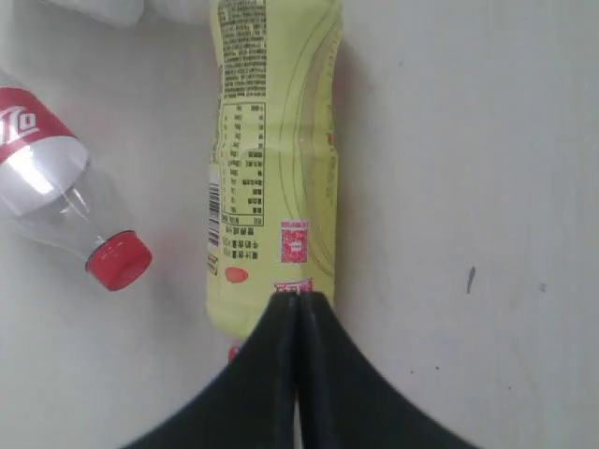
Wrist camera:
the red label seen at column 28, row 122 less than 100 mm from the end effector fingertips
no
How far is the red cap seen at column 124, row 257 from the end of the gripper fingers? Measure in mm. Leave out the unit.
165
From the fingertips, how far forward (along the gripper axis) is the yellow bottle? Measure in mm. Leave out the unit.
91
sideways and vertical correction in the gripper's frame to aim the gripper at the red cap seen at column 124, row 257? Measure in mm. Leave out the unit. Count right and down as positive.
(-97, 45)
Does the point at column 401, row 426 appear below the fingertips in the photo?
yes
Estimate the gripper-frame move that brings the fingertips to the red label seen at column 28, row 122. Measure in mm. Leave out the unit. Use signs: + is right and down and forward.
(-155, -22, 163)
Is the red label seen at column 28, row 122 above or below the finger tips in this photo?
above
